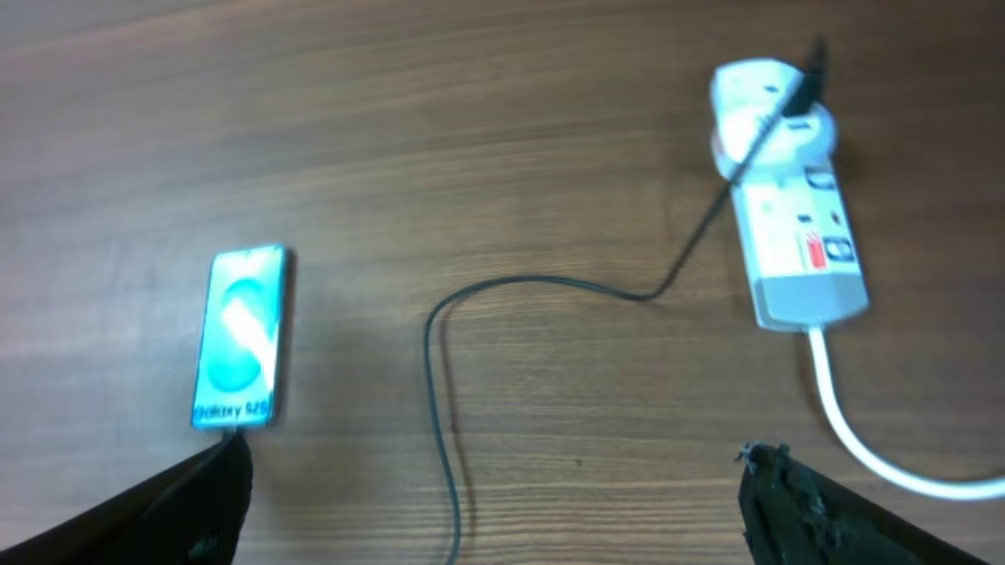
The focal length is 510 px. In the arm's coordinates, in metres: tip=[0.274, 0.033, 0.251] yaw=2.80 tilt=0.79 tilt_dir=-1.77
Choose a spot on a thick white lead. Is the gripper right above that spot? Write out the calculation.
Thick white lead: pixel (869, 460)
Spot straight below the gripper: (555, 468)
Gap right in the picture ≈ 0.191 m
Gap up in the picture ≈ 0.004 m
Picture right, in the arm's axes = (cos(yaw), sin(yaw)) = (cos(2.80), sin(2.80)) = (-0.942, 0.335)
Picture up, in the arm's axes = (-sin(yaw), cos(yaw)) = (-0.335, -0.942)
Move = gap right × picture right + gap up × picture up = 0.191 × (-0.942, 0.335) + 0.004 × (-0.335, -0.942) = (-0.181, 0.060) m
Target = tip + move = (0.274, 0.033) + (-0.181, 0.060) = (0.093, 0.093) m
Distance to move = √((-0.181)² + 0.060²) = 0.191 m
Lined up (within 0.02 m)? 0.191 ≥ 0.02, so no
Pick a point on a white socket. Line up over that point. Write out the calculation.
White socket: pixel (793, 212)
Spot straight below the gripper: (555, 468)
Gap right in the picture ≈ 0.171 m
Gap up in the picture ≈ 0.165 m
Picture right, in the arm's axes = (cos(yaw), sin(yaw)) = (cos(2.80), sin(2.80)) = (-0.942, 0.335)
Picture up, in the arm's axes = (-sin(yaw), cos(yaw)) = (-0.335, -0.942)
Move = gap right × picture right + gap up × picture up = 0.171 × (-0.942, 0.335) + 0.165 × (-0.335, -0.942) = (-0.216, -0.098) m
Target = tip + move = (0.274, 0.033) + (-0.216, -0.098) = (0.058, -0.065) m
Distance to move = √((-0.216)² + (-0.098)²) = 0.237 m
Lined up to begin with (within 0.02 m)? 0.237 ≥ 0.02, so no
